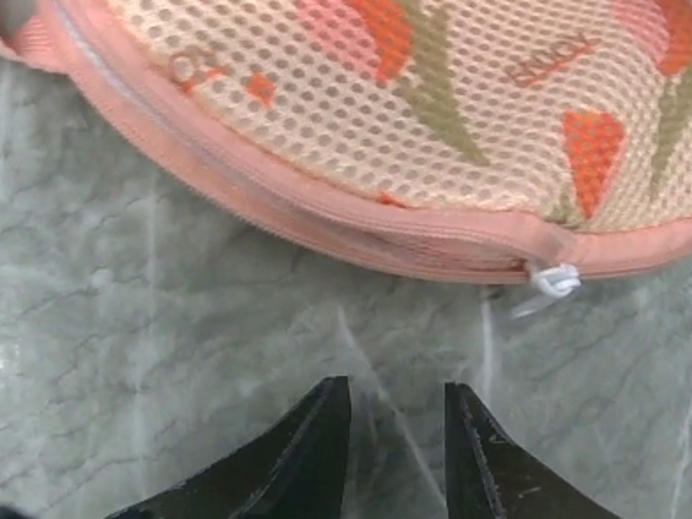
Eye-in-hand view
I want to know how far the spot at <518, 286> is from the camera. I need it in centimetres.
17.6

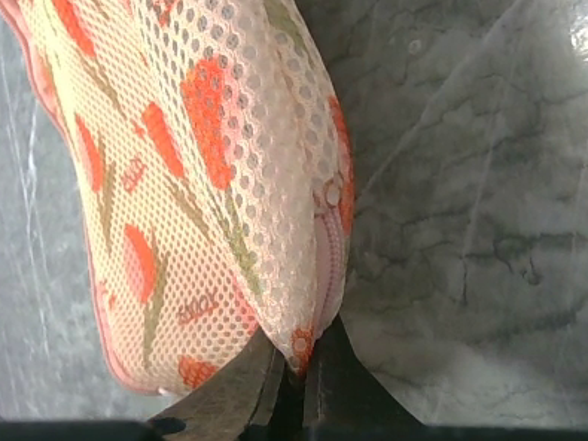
I want to know how far the spot at <518, 97> is from the camera. I need it in centimetres.
12.2

